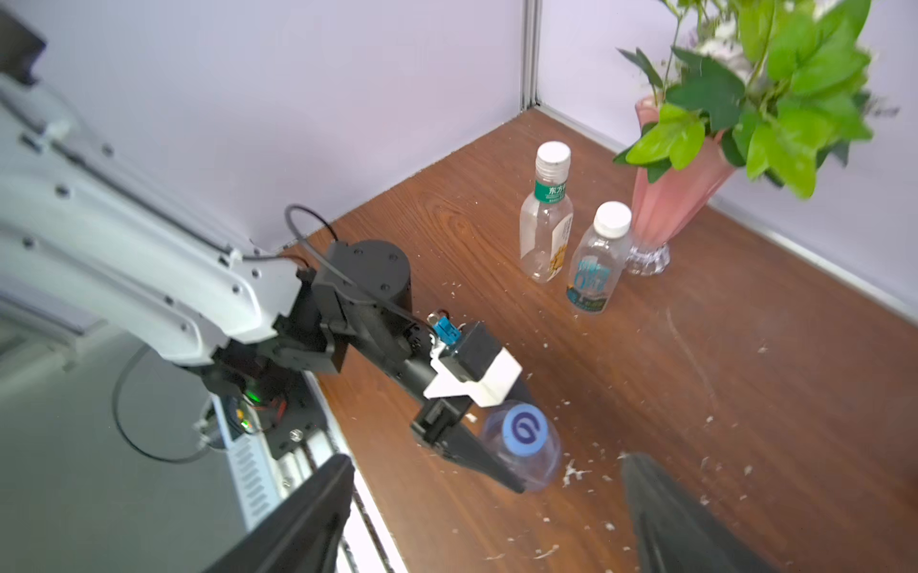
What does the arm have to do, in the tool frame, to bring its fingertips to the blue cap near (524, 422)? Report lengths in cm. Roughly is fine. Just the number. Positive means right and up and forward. (4, -10, 11)
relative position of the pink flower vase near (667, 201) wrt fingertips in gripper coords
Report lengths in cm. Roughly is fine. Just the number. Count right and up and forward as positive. (24, 0, 34)
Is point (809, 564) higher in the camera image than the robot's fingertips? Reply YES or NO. NO
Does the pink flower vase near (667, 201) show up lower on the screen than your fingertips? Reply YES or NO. NO
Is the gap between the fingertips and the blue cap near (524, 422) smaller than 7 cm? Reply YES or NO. NO
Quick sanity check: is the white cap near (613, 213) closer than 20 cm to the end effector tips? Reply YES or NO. NO
